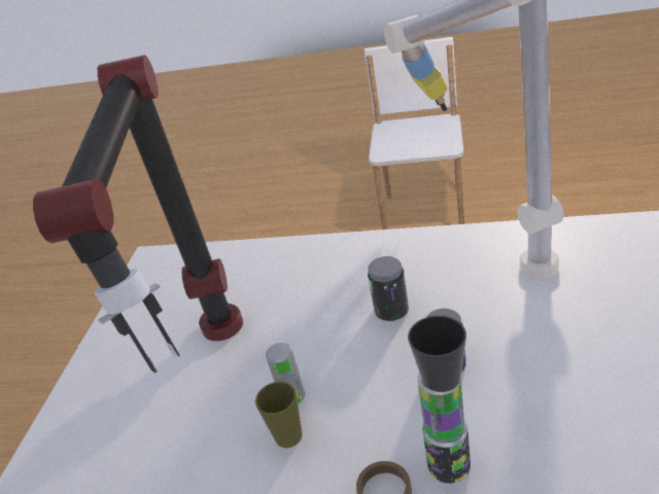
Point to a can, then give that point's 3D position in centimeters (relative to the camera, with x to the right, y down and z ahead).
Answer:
[442, 412], at (17.3, 25.3, 97.2)

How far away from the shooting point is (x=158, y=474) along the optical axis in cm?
120.0

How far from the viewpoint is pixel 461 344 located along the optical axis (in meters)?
0.896

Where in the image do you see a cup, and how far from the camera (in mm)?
(283, 421), 1140 mm

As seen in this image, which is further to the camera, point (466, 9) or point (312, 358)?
point (312, 358)

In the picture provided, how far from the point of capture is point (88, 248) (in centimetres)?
89.2

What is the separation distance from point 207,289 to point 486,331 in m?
0.607

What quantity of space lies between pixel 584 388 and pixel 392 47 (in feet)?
2.694

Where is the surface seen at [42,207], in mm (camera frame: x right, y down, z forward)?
(-391, -54, 866)

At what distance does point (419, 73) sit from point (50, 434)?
1.148 meters

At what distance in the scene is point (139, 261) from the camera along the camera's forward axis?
5.871 ft

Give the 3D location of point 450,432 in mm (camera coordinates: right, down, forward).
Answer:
(191, 294, 1003)

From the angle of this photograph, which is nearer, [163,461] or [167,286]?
[163,461]

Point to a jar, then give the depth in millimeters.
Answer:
(388,288), 1357 millimeters

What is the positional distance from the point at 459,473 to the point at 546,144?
0.659 m

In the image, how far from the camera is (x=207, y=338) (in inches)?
57.88

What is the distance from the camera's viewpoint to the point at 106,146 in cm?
97.1

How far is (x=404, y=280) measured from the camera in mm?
1377

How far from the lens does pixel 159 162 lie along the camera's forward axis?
120.2 centimetres

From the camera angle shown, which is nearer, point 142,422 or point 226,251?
point 142,422
